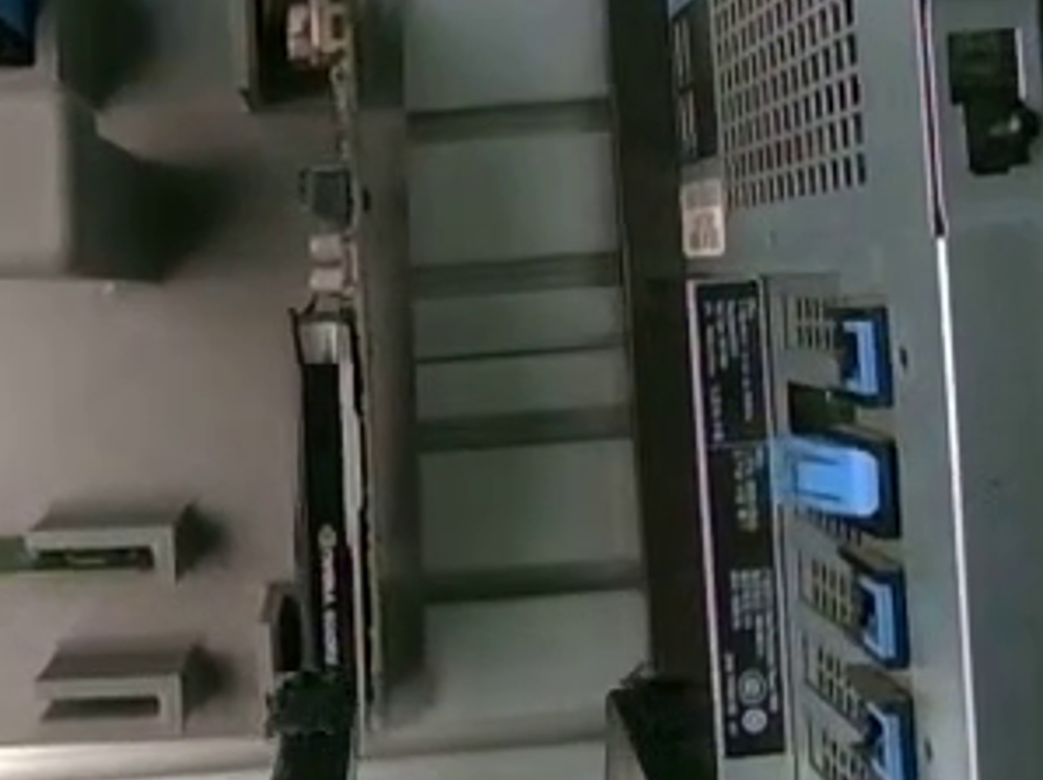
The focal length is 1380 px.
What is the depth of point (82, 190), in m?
0.214
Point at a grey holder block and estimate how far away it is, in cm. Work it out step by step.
Position in the image: (8, 176)
Endpoints: (38, 75), (38, 278)
Span in pixels = 278 - 75 = 203 px
True span: about 3.1 cm
Distance = focal length * true span / span in pixels = 1380 * 3.1 / 203 = 21.1 cm
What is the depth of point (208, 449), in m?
0.350
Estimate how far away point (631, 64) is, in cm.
33.6
